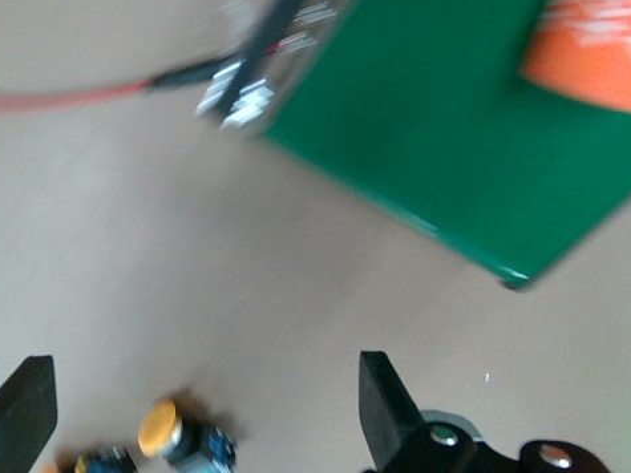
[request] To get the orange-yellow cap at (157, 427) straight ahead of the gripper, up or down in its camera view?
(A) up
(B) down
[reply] (B)
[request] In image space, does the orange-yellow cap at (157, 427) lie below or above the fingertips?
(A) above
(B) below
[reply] (B)
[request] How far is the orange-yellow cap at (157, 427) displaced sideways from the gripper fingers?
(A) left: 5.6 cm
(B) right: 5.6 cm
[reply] (A)
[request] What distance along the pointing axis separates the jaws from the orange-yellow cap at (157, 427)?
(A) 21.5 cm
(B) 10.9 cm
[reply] (A)
